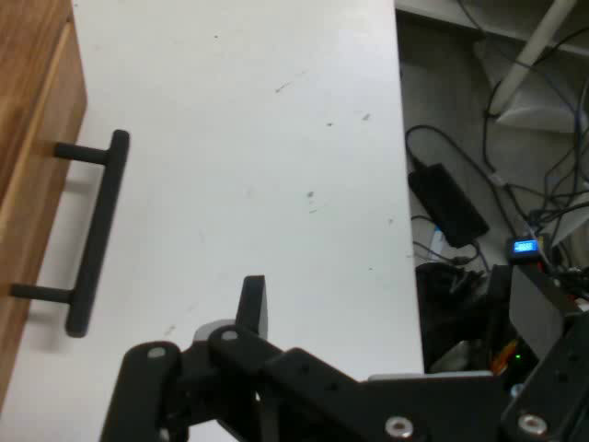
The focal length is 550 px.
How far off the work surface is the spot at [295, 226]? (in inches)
0.0 in.
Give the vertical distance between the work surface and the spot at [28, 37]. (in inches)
5.1 in.
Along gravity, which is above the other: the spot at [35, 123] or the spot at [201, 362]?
The spot at [201, 362].
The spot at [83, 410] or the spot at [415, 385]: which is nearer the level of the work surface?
The spot at [83, 410].
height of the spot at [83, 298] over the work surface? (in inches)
2.6 in.
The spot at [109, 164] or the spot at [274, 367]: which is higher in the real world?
The spot at [274, 367].
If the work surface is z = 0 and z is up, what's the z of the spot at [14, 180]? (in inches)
4.6 in.
